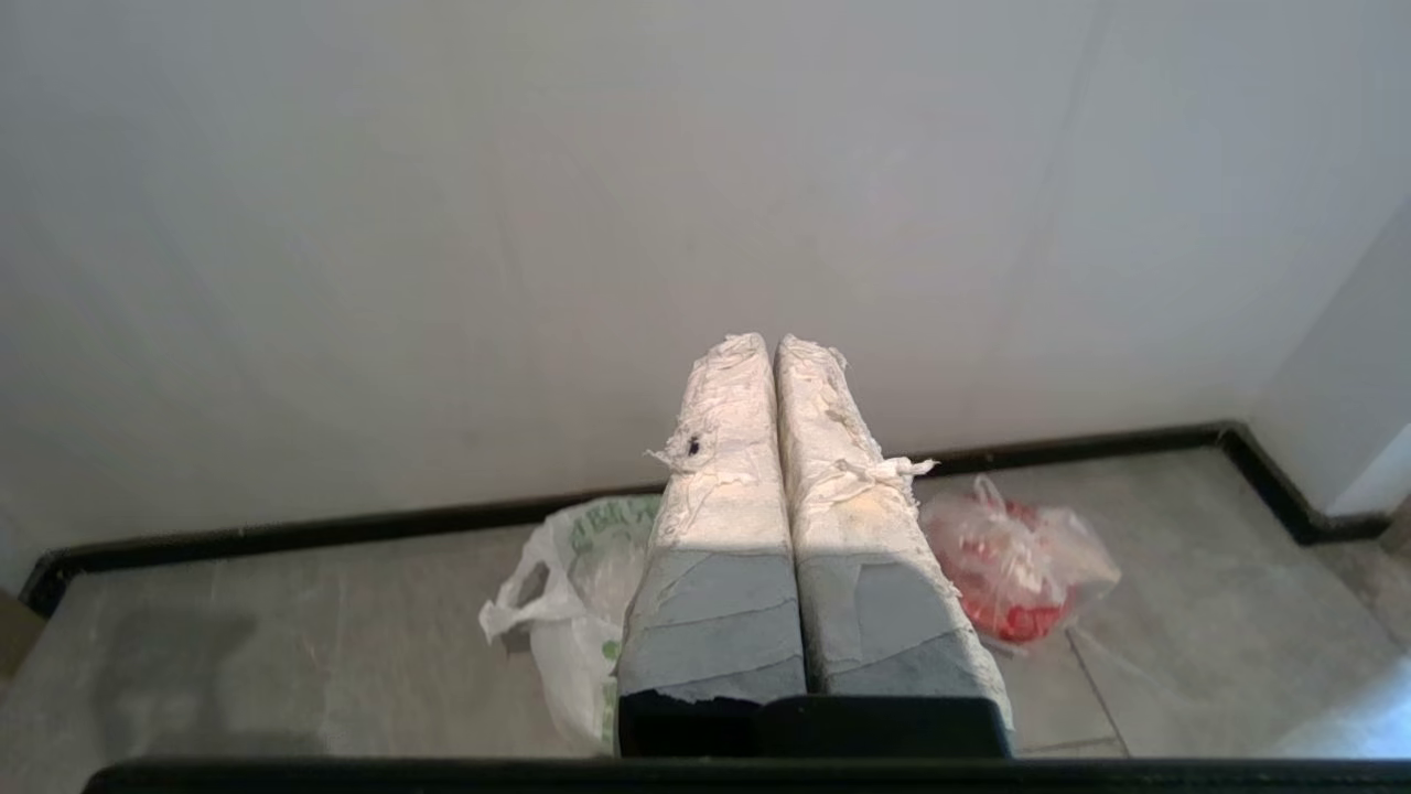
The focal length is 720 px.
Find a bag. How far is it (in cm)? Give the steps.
Pixel: (1026, 564)
Opposite edges: (980, 476), (1061, 627)
Apparent size = sqrt((1061 - 980)^2 + (627 - 476)^2) = 171 px
Physical size ≈ 18.7 cm
Depth = focal length * physical size / apparent size = 720 * 18.7 / 171 = 78.7 cm
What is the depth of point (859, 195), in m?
0.686
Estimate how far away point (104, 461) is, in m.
0.795
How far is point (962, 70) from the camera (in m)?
0.614
